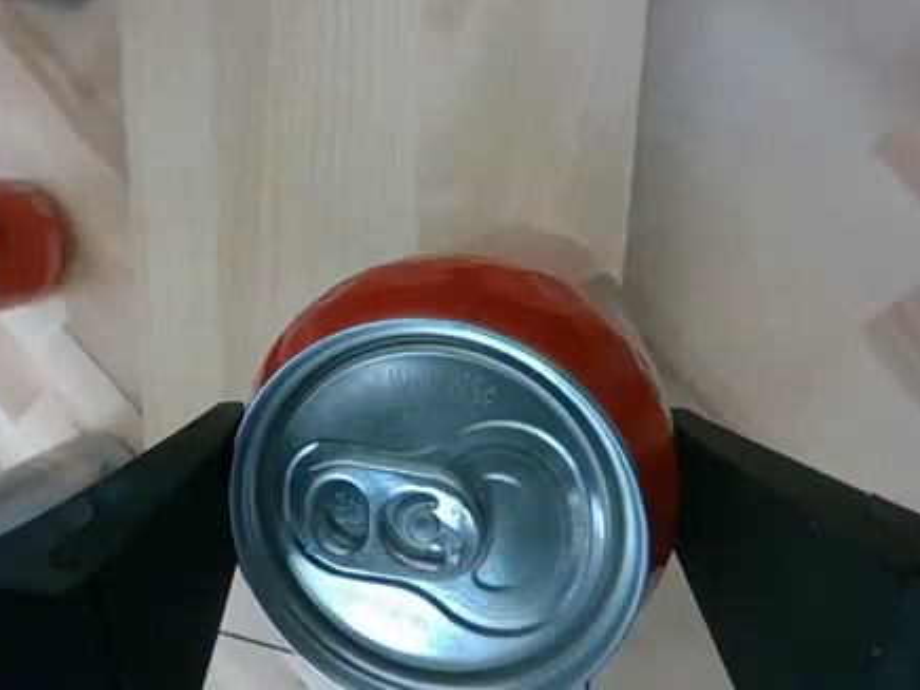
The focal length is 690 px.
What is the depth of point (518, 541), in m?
0.083
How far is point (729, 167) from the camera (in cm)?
24.7
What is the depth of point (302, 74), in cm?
24.5
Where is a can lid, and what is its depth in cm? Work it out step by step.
Position in the image: (439, 524)
Edge pixels: (233, 503), (642, 503)
Size in pixels = 642 - 233 = 409 px
Real size ≈ 5.2 cm
Depth = focal length * real size / size in pixels = 690 * 5.2 / 409 = 8.8 cm
